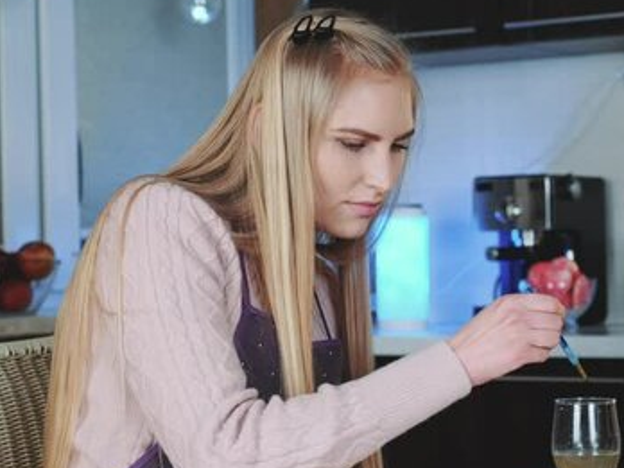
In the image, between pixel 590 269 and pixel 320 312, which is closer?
pixel 320 312

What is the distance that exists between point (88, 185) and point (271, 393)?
2.27 metres

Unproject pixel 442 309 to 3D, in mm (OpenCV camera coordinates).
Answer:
(363, 210, 4091)

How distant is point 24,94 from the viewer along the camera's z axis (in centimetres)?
368

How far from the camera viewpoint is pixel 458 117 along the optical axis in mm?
4078

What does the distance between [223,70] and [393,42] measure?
264 centimetres

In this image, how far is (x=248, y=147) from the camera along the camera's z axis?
168 cm

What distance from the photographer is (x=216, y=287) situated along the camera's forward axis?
5.13 ft

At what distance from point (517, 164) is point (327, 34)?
239 cm

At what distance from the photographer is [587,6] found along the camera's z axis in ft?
11.9

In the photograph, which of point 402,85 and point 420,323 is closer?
point 402,85

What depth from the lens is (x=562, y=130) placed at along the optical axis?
12.9 feet

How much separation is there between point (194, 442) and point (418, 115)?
0.61 metres

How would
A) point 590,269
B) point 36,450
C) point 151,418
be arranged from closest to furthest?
point 151,418 < point 36,450 < point 590,269

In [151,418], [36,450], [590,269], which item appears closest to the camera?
[151,418]

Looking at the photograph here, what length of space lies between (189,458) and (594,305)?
94.3 inches

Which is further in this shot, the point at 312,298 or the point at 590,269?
the point at 590,269

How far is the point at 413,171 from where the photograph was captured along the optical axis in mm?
4114

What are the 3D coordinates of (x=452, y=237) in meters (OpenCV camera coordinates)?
(0.39, 0.01, 4.07)

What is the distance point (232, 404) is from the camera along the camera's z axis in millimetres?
1440

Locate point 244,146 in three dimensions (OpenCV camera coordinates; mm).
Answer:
(-77, -101, 1694)

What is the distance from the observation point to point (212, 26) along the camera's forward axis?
428cm
